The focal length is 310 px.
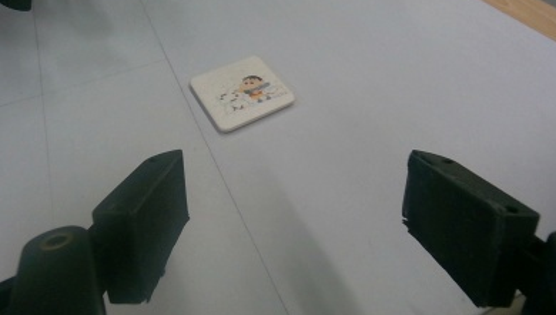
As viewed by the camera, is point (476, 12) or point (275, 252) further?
point (476, 12)

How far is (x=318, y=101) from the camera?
0.709 feet

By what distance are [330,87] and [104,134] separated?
0.512ft

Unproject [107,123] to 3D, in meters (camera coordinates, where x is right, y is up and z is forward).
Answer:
(-0.113, 0.023, 0.200)

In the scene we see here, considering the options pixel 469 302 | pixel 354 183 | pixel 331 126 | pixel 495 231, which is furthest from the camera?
pixel 331 126

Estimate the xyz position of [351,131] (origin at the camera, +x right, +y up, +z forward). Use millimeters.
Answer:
(47, 17, 201)

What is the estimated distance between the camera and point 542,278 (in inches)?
2.48

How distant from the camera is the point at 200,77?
0.726ft

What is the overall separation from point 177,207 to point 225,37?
0.20m

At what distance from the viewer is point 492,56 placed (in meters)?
0.25

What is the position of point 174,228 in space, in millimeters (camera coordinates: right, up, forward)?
(-30, -20, 88)

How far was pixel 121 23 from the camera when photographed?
26.4 cm

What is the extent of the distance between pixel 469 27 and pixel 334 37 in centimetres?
12.2

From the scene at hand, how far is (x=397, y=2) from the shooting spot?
0.969ft

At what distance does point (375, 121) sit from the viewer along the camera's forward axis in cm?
20.7

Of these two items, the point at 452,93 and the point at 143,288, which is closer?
the point at 143,288

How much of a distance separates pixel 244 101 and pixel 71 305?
171 mm

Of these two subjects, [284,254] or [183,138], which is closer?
[284,254]

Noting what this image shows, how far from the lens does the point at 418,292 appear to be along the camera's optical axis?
0.15m

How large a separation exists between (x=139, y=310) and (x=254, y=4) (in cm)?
26.1

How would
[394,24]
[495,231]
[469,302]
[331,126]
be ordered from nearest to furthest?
[495,231] < [469,302] < [331,126] < [394,24]

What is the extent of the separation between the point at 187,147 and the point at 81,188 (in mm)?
63

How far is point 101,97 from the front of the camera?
0.21 m
